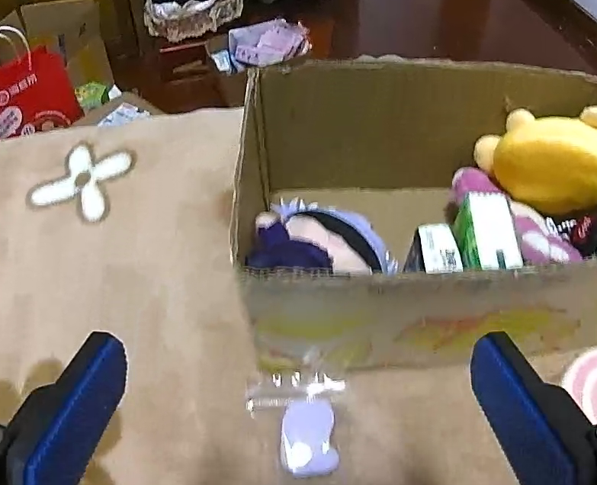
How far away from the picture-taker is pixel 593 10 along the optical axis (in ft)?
4.37

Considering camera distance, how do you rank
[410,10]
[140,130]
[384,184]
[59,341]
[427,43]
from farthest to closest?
[410,10], [427,43], [140,130], [384,184], [59,341]

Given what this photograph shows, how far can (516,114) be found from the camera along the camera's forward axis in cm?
26.5

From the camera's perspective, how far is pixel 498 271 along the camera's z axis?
17.9cm

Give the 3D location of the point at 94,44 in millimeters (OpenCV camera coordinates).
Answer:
(-507, -482, 1015)

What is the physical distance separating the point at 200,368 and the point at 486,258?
173 millimetres

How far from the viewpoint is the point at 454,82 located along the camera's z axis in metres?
0.27

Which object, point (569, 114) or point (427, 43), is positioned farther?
point (427, 43)

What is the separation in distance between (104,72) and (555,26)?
1.62 metres

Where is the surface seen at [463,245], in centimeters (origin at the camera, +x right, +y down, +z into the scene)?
(8.8, 0.2, 24.1)

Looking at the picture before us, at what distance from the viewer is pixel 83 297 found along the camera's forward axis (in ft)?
0.98

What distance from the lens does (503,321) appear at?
0.726 ft

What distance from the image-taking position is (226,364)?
271 mm

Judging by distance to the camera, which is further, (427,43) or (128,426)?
(427,43)

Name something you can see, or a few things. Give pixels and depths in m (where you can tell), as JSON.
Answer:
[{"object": "cardboard box", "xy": [458, 321], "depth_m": 0.218}, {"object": "clear bag", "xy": [306, 435]}, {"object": "green carton", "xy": [489, 230], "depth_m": 0.232}, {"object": "purple-haired doll", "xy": [322, 234], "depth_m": 0.253}, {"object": "red paper bag", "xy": [16, 100], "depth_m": 0.765}, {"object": "yellow plush", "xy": [557, 162], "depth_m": 0.247}]

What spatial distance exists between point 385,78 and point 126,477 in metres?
0.28

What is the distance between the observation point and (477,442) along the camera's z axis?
0.24 meters

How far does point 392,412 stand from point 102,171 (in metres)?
0.29
